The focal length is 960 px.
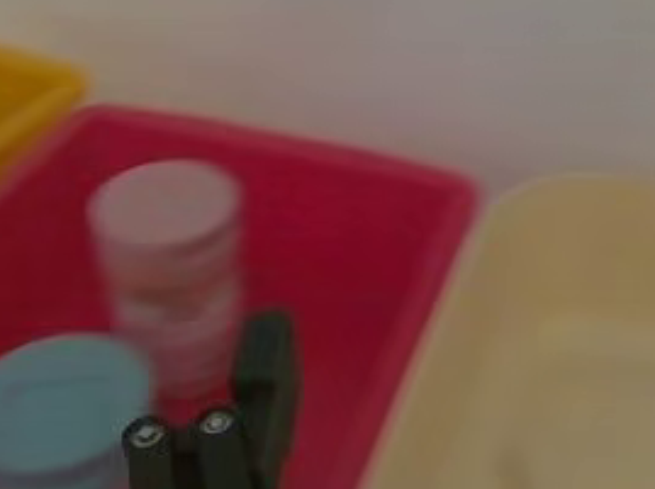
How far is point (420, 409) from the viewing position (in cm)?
30.1

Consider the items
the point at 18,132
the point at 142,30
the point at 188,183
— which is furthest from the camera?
the point at 142,30

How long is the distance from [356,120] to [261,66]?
56 millimetres

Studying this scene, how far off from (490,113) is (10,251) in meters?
0.212

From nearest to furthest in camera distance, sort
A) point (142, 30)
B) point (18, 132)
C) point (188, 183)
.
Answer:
point (188, 183)
point (18, 132)
point (142, 30)

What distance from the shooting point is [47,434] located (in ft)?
0.886

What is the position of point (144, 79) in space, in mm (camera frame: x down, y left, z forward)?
(-90, 97, 525)

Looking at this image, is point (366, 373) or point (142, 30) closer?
point (366, 373)

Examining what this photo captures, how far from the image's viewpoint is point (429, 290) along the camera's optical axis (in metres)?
0.331

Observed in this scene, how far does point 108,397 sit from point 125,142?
169 millimetres

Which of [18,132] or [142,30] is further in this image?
[142,30]

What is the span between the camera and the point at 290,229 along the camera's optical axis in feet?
1.389

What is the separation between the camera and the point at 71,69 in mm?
445

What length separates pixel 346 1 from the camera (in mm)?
442

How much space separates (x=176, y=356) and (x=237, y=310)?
0.091 ft

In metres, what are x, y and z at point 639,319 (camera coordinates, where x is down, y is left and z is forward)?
(0.033, -0.134, 0.403)

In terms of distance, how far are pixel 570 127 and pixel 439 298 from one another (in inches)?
5.59

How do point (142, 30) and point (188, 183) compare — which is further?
point (142, 30)

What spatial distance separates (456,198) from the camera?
0.375 m

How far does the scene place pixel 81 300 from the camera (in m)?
0.430

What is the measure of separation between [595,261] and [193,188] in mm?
167

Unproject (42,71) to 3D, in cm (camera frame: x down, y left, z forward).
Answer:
(-7.9, 12.7, 44.5)

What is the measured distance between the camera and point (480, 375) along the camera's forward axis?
0.380 metres
